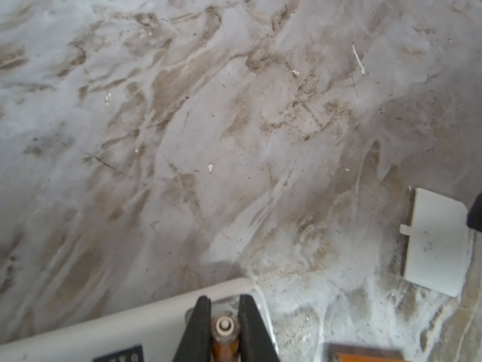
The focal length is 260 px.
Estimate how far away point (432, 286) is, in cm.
13.4
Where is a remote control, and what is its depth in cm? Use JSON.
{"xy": [54, 349], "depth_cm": 9.1}
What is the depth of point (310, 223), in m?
0.133
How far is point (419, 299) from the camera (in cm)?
13.7
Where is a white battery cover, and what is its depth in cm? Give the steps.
Position in the image: (436, 242)
Edge pixels: (422, 286), (449, 198)
Apparent span = √((449 - 422)² + (286 - 198)²) = 92 px
True span ≈ 4.9 cm
Distance from the camera = focal length · true span / apparent span = 260 · 4.9 / 92 = 13.8 cm
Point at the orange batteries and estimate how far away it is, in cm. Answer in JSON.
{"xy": [223, 326], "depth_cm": 8.0}
